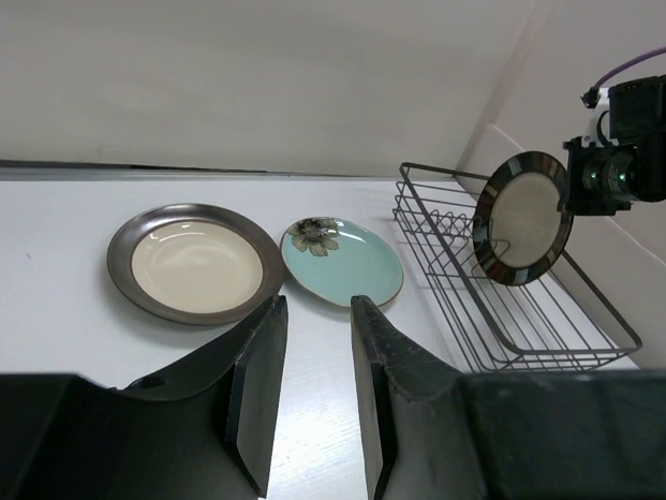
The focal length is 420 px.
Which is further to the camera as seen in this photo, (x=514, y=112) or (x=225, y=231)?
(x=514, y=112)

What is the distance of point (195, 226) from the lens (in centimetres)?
60.9

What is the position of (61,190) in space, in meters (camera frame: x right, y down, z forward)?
(-0.393, -0.086, 0.603)

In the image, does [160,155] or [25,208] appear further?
[160,155]

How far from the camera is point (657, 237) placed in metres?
0.72

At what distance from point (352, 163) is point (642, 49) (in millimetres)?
549

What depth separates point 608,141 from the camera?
1.589ft

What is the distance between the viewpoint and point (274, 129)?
30.45 inches

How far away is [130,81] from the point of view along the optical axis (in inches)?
24.04

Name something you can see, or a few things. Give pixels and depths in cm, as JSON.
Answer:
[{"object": "rack", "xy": [523, 325], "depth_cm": 70.9}]

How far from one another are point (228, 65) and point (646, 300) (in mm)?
824

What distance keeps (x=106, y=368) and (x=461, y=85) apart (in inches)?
33.20

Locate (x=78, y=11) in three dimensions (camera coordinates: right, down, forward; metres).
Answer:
(-0.320, -0.300, 0.527)

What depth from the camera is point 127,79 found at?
0.61 m

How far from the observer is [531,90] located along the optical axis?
89.9 cm

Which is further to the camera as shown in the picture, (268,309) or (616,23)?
(616,23)

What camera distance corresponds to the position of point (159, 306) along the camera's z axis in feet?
1.59

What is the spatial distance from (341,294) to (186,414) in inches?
22.09
